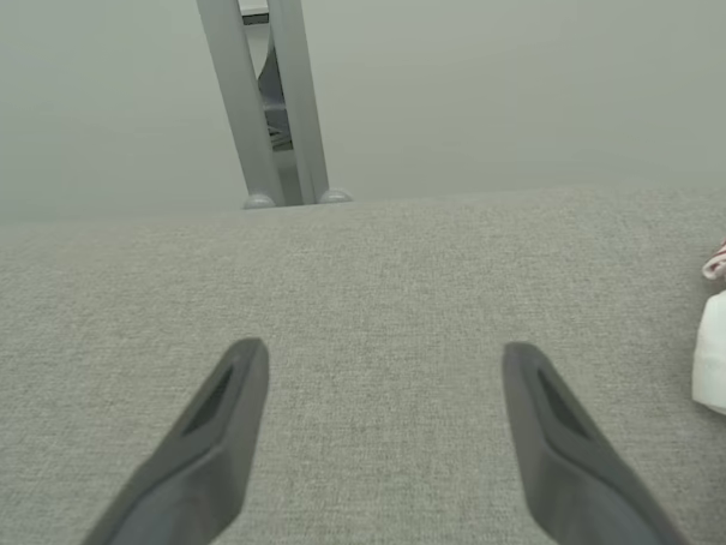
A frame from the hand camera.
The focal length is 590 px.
Can you measure point 520,521 to point 613,330?
[a] 3.9 inches [b] 11.3 inches [c] 6.6 inches
a
Can you measure point 630,262 to point 498,521?
[a] 2.9 inches [b] 6.2 inches [c] 2.0 inches [d] 4.2 inches
b
Can you measure point 201,196 to point 504,280?
[a] 63.6 inches [b] 114.6 inches [c] 19.6 inches [d] 35.3 inches
c
Less than 6 inches between the lens and point 514,298?
[a] No [b] Yes
a
Which of these is closer to the viewer: point 504,280 or point 201,196?
[a] point 504,280 [b] point 201,196
a
